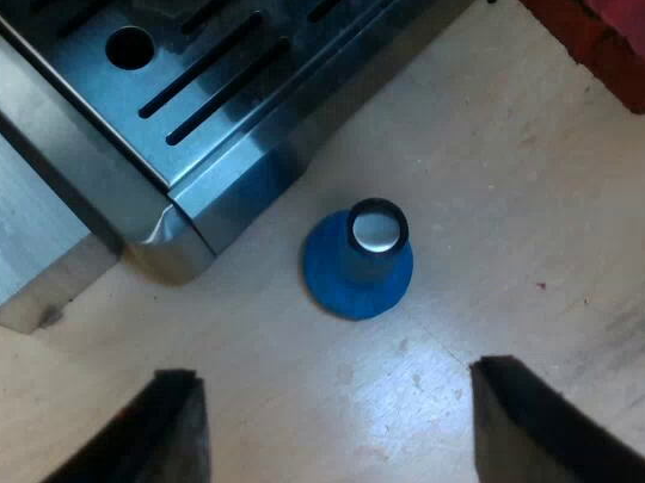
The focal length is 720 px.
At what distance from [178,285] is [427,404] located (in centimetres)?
12.5

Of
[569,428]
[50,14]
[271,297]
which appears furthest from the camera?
[271,297]

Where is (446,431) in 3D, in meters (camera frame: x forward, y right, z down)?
(0.323, 0.055, 0.085)

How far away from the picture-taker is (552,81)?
36.7 cm

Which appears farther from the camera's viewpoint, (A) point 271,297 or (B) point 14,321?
(A) point 271,297

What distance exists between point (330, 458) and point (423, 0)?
0.665ft

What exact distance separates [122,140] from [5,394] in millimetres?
125

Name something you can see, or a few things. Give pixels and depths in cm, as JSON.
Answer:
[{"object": "drip tray", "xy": [209, 81], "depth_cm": 29.4}, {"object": "blue tamper", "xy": [358, 262], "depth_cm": 27.8}, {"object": "light metal block", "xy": [6, 224], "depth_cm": 28.0}]

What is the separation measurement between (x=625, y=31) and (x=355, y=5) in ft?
0.559

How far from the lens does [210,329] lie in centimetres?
32.8

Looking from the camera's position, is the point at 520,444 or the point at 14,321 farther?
the point at 14,321

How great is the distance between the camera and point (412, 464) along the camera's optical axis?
318mm

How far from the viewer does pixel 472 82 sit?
1.197ft

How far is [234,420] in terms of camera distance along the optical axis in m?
0.318

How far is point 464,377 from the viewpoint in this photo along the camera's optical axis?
329mm

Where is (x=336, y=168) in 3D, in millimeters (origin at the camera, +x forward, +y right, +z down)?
(350, 7, -35)

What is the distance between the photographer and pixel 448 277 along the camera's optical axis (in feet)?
1.117

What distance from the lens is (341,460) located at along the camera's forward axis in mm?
317
